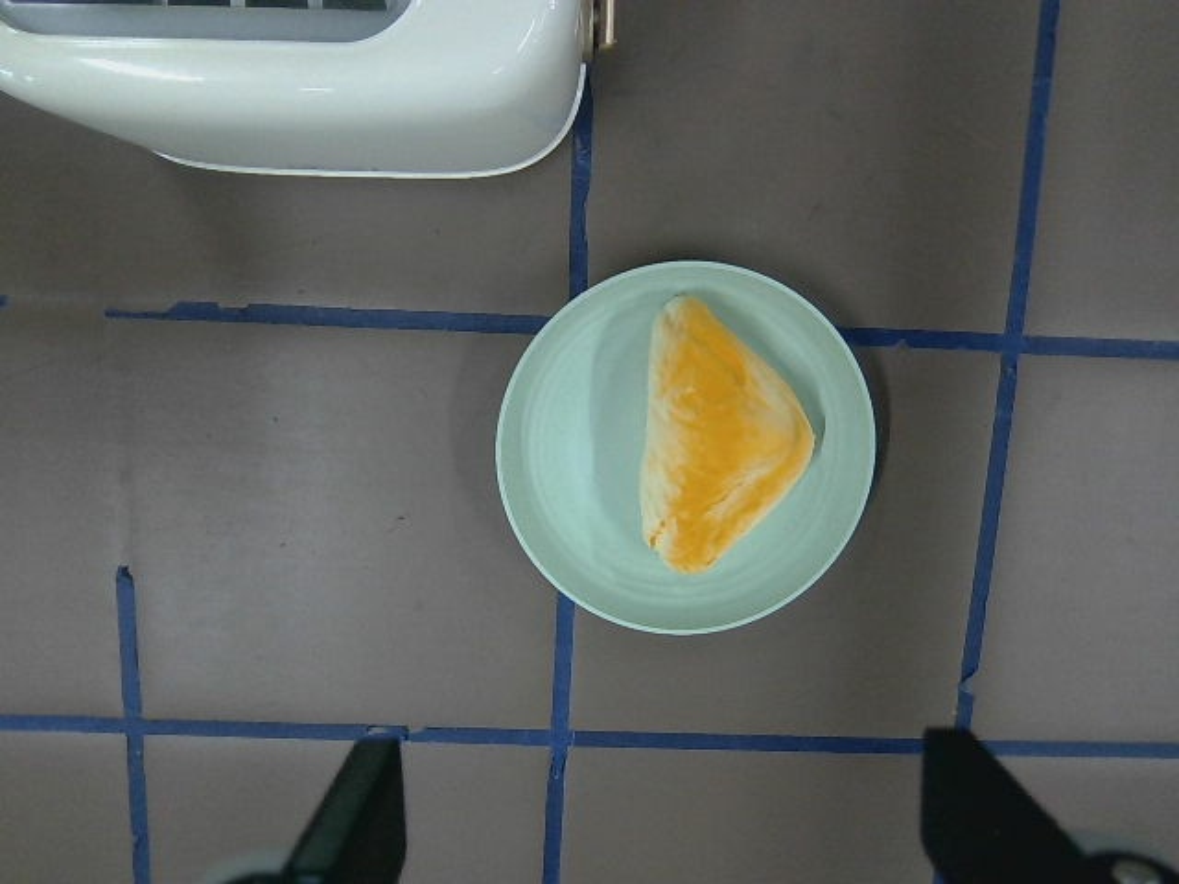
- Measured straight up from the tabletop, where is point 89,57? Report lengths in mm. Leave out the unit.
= 162
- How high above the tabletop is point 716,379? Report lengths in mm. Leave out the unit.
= 43
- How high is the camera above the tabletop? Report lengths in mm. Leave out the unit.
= 463
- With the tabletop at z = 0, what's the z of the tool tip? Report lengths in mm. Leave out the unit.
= 316
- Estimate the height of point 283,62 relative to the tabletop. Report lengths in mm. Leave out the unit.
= 162
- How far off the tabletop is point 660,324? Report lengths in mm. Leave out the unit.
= 25
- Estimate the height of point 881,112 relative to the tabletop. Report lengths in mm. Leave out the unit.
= 0
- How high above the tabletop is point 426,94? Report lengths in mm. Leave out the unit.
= 156
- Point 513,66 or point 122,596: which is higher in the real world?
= point 513,66
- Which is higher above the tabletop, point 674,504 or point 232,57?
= point 232,57
